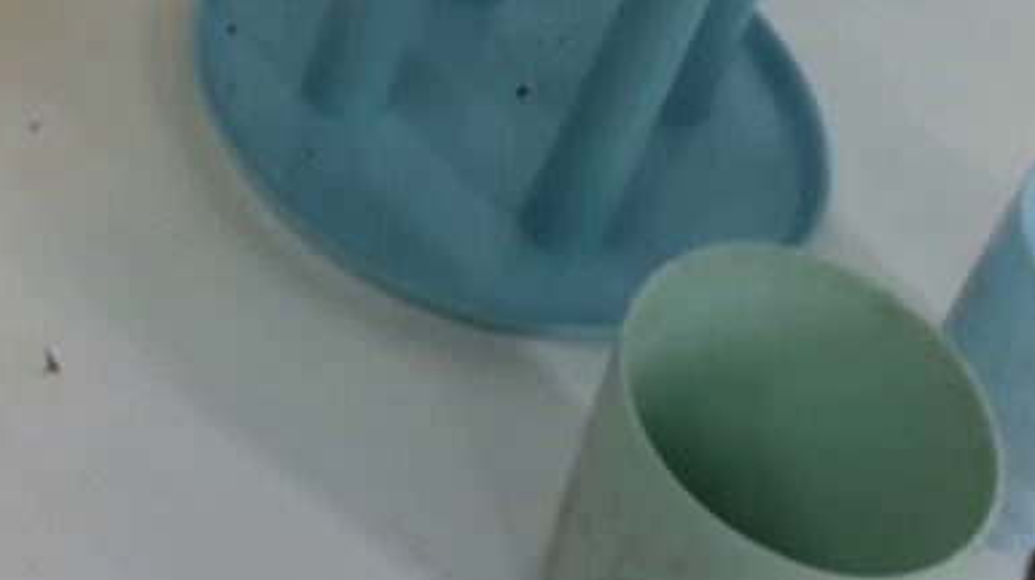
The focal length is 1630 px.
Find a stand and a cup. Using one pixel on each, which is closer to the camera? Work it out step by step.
Stand: pixel (522, 98), depth ≈ 47.5 cm
Cup: pixel (778, 487), depth ≈ 36.2 cm
Depths: 36.2 < 47.5
Answer: cup
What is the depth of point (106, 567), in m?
0.340
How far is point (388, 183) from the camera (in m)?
0.434
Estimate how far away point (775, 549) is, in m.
0.364
